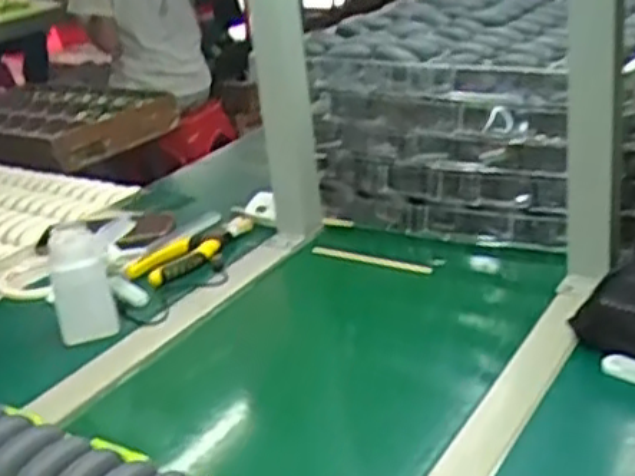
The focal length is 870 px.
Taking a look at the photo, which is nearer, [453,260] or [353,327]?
[453,260]

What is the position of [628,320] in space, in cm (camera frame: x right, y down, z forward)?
(25.1, 6.6, 70.3)

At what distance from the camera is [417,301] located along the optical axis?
39.60 inches

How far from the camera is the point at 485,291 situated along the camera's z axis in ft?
3.195

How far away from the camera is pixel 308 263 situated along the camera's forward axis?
102.3cm

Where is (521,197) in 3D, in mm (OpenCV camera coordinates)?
(216, -43, 929)

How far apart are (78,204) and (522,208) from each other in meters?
0.656

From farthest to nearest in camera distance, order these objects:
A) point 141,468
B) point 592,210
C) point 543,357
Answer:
point 592,210
point 543,357
point 141,468

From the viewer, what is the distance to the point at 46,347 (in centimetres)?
101.4

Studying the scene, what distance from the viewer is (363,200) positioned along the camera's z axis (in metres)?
1.036

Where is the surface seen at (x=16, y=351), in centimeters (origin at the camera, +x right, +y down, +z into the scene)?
(-35.4, 13.4, 103.4)

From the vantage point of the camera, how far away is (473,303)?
98.9cm

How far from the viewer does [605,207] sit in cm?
91.0

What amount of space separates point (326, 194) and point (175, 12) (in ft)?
5.304

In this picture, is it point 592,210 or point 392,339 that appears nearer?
point 592,210

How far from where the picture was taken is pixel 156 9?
2.429 m

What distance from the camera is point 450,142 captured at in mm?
945

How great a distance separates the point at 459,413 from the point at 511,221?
318mm

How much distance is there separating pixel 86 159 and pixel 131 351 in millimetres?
1361

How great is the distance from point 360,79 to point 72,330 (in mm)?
419

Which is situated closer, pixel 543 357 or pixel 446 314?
pixel 543 357

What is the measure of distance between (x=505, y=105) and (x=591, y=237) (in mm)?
179

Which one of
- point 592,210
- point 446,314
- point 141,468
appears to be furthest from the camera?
point 446,314
